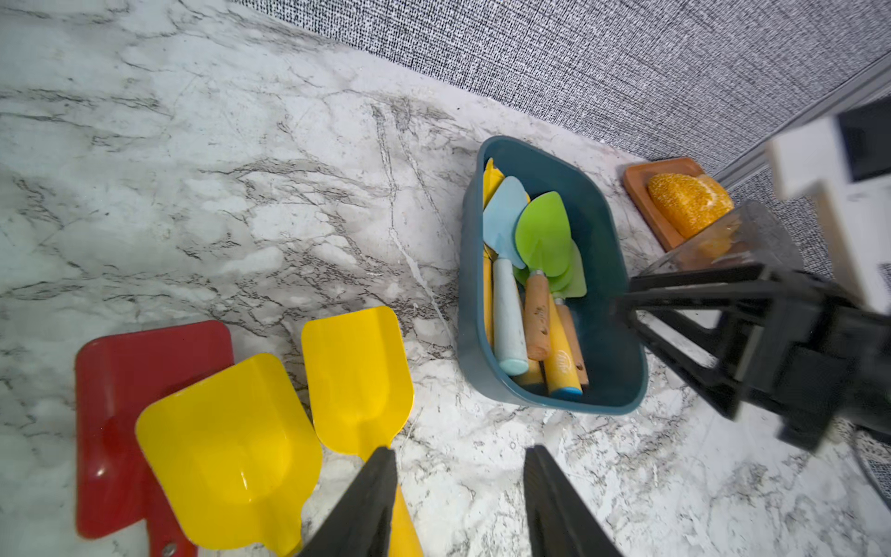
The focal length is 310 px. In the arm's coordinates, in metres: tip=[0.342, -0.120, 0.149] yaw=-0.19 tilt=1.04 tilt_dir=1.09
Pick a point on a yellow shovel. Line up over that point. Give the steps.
Yellow shovel: pixel (354, 351)
Spot straight below the gripper: (364, 465)
Gap right in the image ≈ -0.018 m
Gap up in the image ≈ 0.064 m
Image right, in the arm's axes = (cos(yaw), sin(yaw)) = (cos(-0.19), sin(-0.19)) = (0.982, -0.189)
Image up, in the arm's axes = (-sin(yaw), cos(yaw)) = (0.189, 0.982)
Move = gap right × image right + gap up × image up = -0.018 × (0.982, -0.189) + 0.064 × (0.189, 0.982) = (-0.006, 0.066) m
Goal = tip + move = (0.342, -0.120) + (-0.006, 0.066) = (0.336, -0.054) m
Distance to move = √((-0.006)² + 0.066²) = 0.066 m
Lined up to begin with (within 0.02 m)? 0.066 ≥ 0.02, so no
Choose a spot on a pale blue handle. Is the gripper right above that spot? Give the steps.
Pale blue handle: pixel (512, 358)
Spot straight below the gripper: (364, 465)
Gap right in the image ≈ 0.087 m
Gap up in the image ≈ 0.063 m
Image right, in the arm's axes = (cos(yaw), sin(yaw)) = (cos(-0.19), sin(-0.19)) = (0.982, -0.189)
Image up, in the arm's axes = (-sin(yaw), cos(yaw)) = (0.189, 0.982)
Move = gap right × image right + gap up × image up = 0.087 × (0.982, -0.189) + 0.063 × (0.189, 0.982) = (0.097, 0.045) m
Goal = tip + move = (0.342, -0.120) + (0.097, 0.045) = (0.439, -0.075) m
Distance to move = √(0.097² + 0.045²) = 0.107 m
Lined up (within 0.02 m)? 0.107 ≥ 0.02, so no
